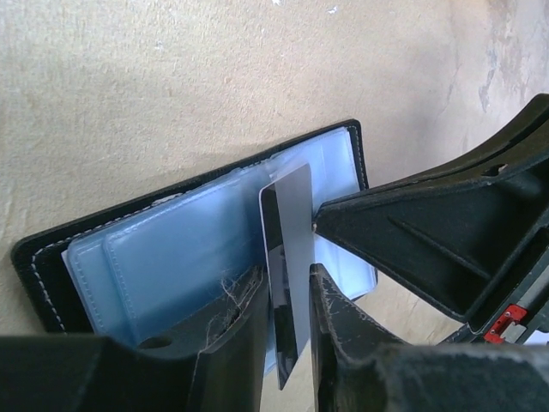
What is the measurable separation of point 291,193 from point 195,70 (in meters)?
0.058

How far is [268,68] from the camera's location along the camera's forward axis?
15.3cm

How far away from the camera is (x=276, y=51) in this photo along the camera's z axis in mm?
155

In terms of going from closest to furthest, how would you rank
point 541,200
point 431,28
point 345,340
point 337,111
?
point 345,340
point 541,200
point 337,111
point 431,28

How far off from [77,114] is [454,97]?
273 mm

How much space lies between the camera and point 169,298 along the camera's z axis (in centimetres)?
12.6

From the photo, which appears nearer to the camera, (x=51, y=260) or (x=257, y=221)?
(x=51, y=260)

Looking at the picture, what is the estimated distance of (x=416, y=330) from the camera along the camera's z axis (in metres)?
0.308

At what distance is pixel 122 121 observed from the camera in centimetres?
11.8

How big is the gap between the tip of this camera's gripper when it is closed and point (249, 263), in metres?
0.016

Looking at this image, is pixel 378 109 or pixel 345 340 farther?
pixel 378 109

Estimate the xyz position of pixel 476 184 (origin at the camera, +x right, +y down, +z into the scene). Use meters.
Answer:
(0.079, -0.009, 0.137)

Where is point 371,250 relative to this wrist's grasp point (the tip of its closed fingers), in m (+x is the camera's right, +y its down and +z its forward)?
(0.039, -0.006, 0.019)

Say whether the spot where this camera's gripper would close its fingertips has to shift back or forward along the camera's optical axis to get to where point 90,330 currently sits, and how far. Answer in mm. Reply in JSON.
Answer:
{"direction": "back", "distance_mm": 34}

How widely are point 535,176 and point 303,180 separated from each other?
0.305 ft

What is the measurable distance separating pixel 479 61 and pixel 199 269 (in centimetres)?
31.3

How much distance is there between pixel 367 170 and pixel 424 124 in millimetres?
76

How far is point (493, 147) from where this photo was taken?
0.513ft

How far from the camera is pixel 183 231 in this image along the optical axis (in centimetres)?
12.7

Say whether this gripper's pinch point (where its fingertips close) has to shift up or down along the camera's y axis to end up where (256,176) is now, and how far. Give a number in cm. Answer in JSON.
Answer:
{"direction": "up", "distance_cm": 3.8}

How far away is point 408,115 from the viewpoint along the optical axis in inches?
9.37

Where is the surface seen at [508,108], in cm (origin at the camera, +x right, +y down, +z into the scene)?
(26.2, -10.9, 38.9)

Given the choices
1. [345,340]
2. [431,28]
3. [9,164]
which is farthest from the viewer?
[431,28]

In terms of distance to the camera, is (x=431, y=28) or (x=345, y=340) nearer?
(x=345, y=340)

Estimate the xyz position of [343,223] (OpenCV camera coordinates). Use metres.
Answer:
(0.032, 0.008, 0.167)

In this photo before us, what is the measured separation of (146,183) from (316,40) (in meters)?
0.101

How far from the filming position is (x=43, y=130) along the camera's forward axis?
10.5cm
